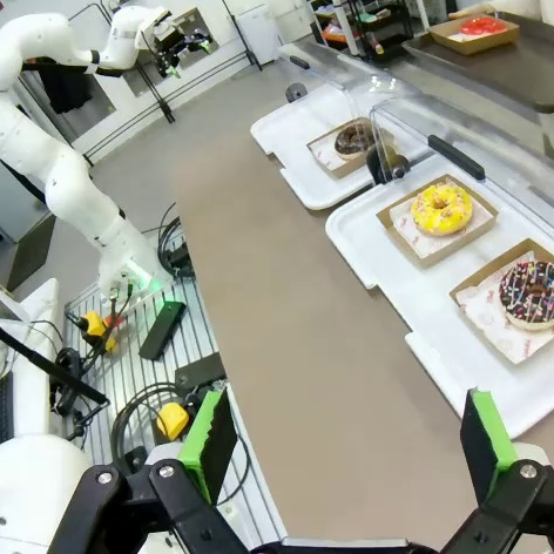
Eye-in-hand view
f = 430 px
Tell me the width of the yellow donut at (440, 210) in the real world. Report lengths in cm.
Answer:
Around 9.4cm
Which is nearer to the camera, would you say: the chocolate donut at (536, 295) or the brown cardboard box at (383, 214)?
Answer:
The chocolate donut
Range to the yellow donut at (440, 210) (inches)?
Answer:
Around 23.9in
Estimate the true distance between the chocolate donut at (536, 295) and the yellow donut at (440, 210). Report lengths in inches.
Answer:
Around 7.9in
